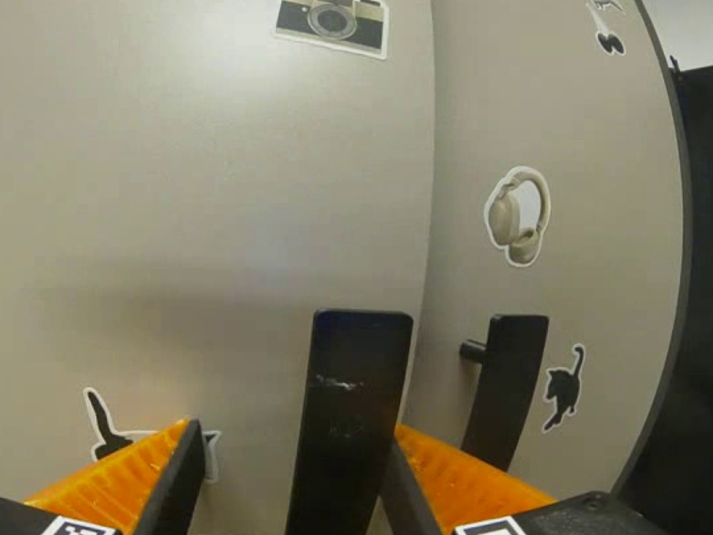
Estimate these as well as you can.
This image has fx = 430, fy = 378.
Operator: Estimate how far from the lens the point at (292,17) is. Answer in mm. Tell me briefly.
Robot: 147mm, roughly.
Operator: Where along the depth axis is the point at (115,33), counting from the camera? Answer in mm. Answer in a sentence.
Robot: I'd say 123mm.
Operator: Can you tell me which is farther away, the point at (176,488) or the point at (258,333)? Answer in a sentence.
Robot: The point at (258,333) lies farther out.
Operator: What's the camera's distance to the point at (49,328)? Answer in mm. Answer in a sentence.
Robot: That's 121mm.
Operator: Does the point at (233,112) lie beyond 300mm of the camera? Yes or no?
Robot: No
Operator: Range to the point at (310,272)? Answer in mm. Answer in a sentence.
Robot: It's about 151mm away.
